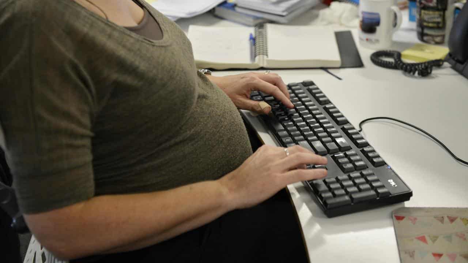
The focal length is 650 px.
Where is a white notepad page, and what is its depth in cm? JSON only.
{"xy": [301, 46], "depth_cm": 170.2}
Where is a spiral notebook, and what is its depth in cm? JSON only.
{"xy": [265, 47], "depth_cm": 171.1}
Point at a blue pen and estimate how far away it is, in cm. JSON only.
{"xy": [252, 47], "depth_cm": 174.1}
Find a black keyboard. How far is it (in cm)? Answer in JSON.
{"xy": [340, 152], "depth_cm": 124.5}
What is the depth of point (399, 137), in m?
1.331
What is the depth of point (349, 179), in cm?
117.5
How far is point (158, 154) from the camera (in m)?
1.164
